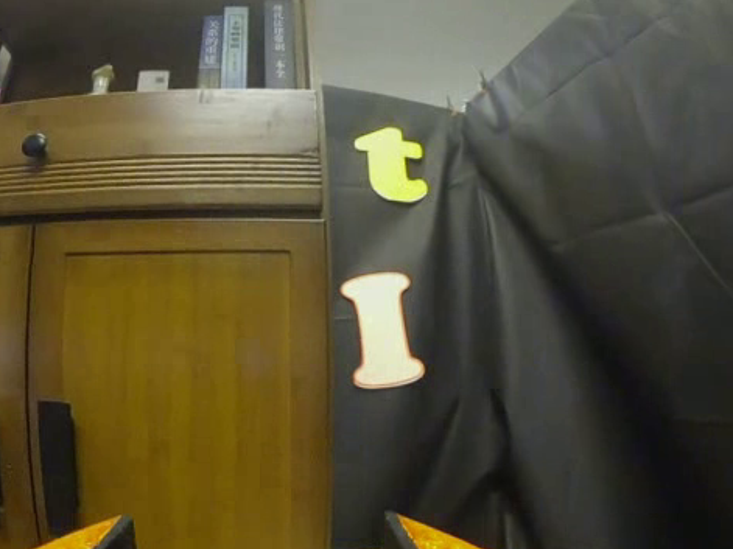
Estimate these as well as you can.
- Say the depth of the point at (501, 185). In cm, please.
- 130.6cm.
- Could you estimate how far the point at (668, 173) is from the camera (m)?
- 0.744m.
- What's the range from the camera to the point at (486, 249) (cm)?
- 136.0cm.
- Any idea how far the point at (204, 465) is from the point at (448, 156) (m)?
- 1.375m.
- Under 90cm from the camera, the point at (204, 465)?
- Yes.
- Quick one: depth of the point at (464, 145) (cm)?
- 154.5cm.
